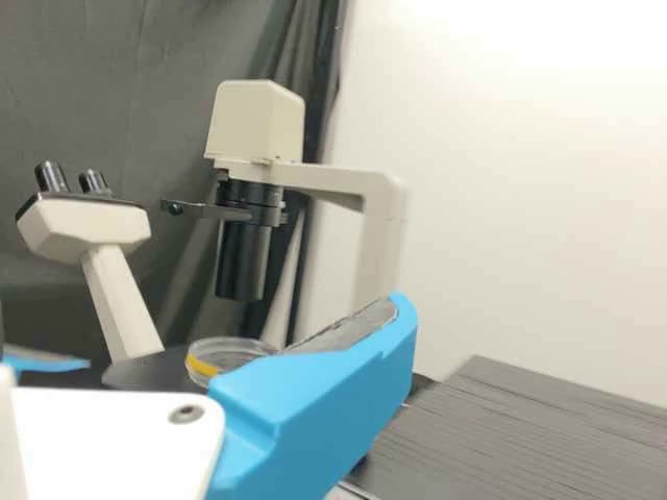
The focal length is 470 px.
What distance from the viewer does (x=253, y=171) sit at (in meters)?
0.330

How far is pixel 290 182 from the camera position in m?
0.322

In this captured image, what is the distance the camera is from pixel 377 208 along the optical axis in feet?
0.963

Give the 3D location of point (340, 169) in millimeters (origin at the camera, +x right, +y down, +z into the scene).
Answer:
(5, -52, 306)

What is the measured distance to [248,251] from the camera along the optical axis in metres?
0.392

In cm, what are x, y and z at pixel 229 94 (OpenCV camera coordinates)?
(-7.3, -11.0, 33.5)

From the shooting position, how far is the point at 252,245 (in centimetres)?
39.3

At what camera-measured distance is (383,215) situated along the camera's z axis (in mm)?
292

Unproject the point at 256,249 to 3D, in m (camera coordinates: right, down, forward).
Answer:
(-0.064, 0.000, 0.396)

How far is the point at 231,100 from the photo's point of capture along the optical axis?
1.096 ft

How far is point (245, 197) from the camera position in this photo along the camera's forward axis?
0.371 m

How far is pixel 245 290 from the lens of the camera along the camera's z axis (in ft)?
1.299
